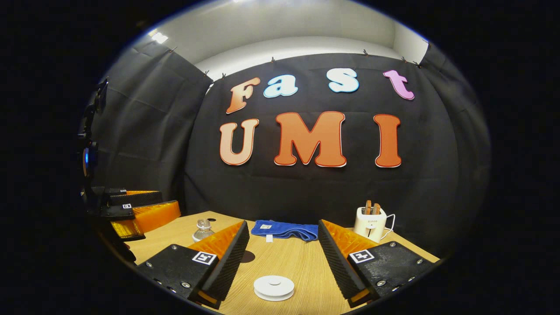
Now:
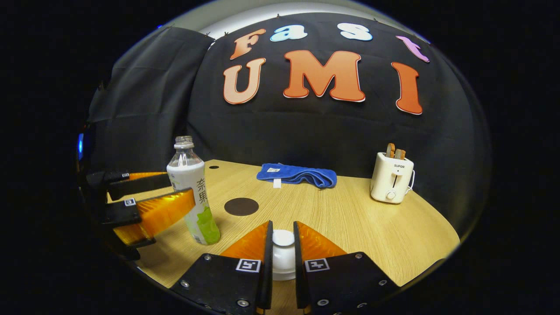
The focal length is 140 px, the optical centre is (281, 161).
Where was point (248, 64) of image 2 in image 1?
[243, 124]
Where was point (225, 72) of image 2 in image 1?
[221, 128]
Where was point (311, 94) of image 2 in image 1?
[299, 162]
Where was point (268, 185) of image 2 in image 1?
[261, 239]
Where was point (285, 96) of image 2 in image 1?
[275, 163]
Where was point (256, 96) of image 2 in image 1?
[250, 160]
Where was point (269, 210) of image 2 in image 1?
[264, 259]
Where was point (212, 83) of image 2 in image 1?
[209, 136]
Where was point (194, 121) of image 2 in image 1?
[191, 174]
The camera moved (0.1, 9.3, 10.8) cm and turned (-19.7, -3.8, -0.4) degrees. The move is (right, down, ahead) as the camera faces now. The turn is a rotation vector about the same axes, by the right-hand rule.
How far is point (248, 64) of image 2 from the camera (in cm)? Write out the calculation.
Match in image 1: (243, 124)
Lens distortion: too large to triangulate
Estimated depth ≈ 57.8 cm
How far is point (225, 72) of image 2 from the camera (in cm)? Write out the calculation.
Match in image 1: (221, 128)
Lens distortion: too large to triangulate
Estimated depth ≈ 64.4 cm
